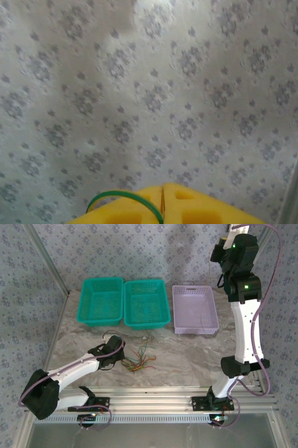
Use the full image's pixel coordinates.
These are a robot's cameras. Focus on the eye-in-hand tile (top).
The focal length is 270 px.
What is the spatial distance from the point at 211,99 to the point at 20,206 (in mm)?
438

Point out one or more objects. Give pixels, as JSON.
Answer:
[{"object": "green cable", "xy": [121, 193]}]

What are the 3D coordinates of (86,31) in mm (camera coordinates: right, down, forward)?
(-91, -118, 387)

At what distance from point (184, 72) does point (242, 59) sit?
0.098m

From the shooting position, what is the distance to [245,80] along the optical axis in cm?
44.4

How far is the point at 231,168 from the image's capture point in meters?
0.544

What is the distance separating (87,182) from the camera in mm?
539

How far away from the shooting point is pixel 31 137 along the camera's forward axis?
1.561 feet

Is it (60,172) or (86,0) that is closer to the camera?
(86,0)

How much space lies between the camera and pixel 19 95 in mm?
433

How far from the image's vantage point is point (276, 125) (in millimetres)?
496

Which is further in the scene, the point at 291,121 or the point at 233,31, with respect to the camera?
the point at 291,121

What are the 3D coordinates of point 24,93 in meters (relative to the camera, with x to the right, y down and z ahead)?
(-0.200, -0.030, 0.432)

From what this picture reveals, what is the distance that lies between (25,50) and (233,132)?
1.246ft

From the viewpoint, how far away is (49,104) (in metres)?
0.445

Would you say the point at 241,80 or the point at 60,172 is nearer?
the point at 241,80

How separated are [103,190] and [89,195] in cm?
3.1

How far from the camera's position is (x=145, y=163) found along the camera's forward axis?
20.59 inches
